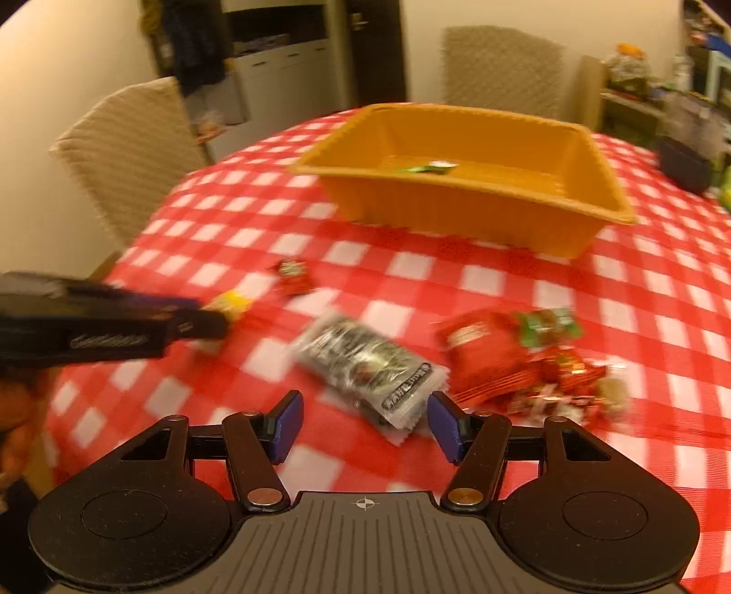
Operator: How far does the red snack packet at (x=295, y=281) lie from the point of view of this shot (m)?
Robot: Roughly 0.241 m
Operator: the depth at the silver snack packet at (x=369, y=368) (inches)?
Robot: Roughly 6.7 in
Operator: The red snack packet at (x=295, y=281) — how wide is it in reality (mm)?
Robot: Roughly 23 mm
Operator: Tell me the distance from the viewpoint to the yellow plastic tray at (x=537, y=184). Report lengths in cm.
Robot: Roughly 32.8 cm
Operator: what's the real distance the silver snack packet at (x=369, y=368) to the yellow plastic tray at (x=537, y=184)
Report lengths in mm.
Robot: Roughly 303 mm
